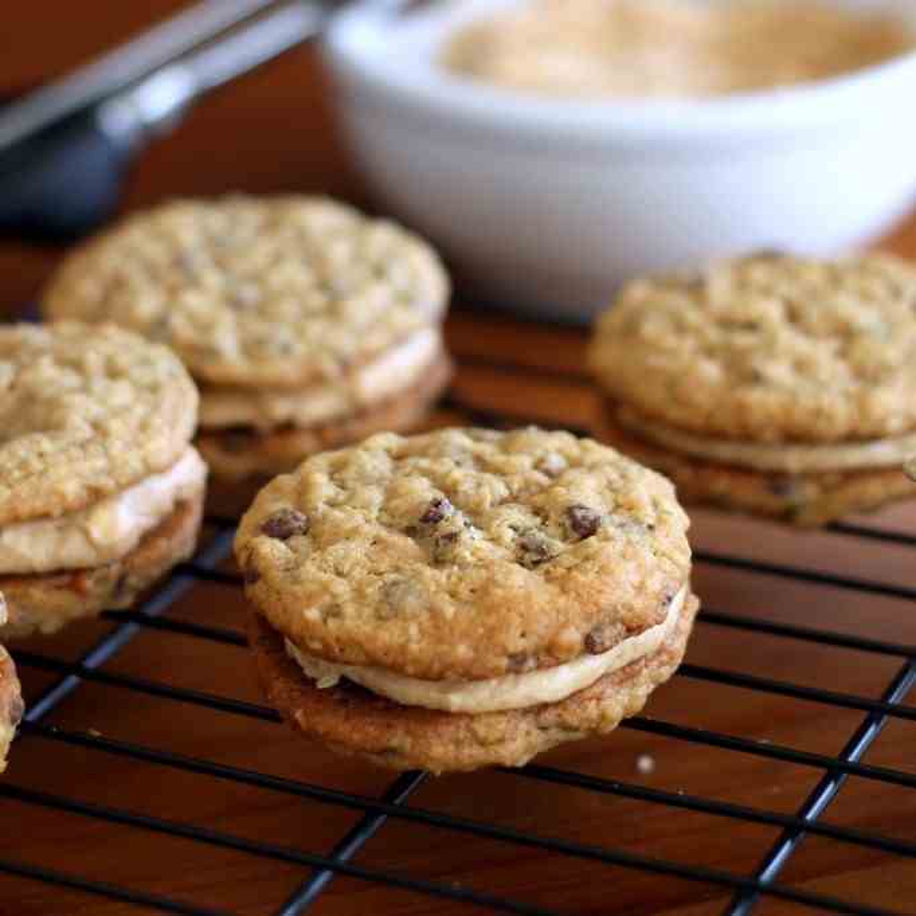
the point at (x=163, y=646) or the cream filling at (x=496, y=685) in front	The cream filling at (x=496, y=685).
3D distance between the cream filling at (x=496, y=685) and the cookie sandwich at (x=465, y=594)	15 millimetres.
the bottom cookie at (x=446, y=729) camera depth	387 millimetres.
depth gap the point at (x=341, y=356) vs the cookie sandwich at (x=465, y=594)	92 millimetres.
